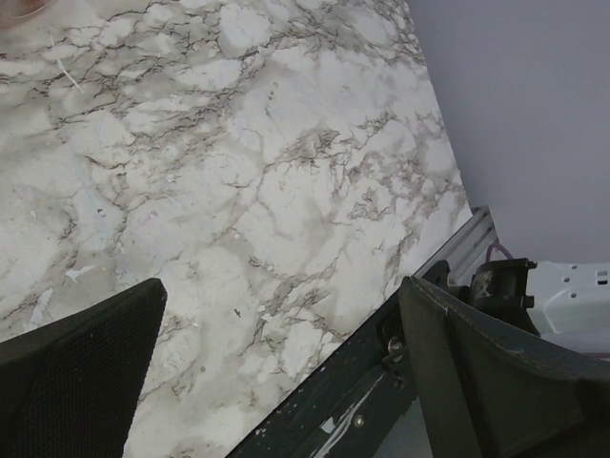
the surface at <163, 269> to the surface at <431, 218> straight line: 17.0in.
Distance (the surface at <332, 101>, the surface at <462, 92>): 13.0in.
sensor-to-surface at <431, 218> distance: 24.3in.
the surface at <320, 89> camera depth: 18.7in.
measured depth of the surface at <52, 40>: 10.8in.
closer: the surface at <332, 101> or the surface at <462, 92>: The surface at <332, 101>.
